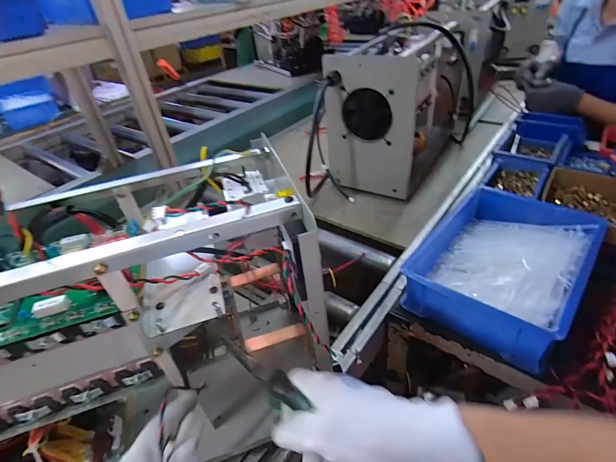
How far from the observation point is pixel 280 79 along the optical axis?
1900mm

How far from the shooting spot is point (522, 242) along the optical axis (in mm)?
576

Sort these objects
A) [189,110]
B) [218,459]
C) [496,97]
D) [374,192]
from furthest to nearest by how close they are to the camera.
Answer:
[189,110]
[496,97]
[374,192]
[218,459]

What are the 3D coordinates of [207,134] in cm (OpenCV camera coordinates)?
(-39.9, -38.2, 134.0)

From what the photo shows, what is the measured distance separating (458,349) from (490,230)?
0.792 ft

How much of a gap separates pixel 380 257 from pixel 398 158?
0.22m

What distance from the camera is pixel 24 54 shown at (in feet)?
2.17

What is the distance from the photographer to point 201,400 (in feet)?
1.44

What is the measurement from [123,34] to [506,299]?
879 millimetres

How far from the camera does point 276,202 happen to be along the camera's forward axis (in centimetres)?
27.7

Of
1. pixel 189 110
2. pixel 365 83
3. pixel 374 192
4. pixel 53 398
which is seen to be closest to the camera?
pixel 53 398

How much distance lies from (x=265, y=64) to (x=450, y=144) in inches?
58.77

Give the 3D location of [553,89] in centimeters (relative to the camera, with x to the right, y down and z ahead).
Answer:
(69.3, -40.0, 95.8)

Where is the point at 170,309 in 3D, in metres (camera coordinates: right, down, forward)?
(-0.117, 0.067, 0.288)

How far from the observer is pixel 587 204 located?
2.190ft

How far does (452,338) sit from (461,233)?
21.5cm

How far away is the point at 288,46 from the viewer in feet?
6.25

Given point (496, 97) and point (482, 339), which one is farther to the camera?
point (496, 97)

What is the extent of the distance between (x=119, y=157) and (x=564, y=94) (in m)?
1.35

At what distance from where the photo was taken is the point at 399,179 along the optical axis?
763 mm

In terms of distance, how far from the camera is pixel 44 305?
270 mm

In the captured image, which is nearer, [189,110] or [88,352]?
[88,352]

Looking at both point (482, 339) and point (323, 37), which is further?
point (323, 37)
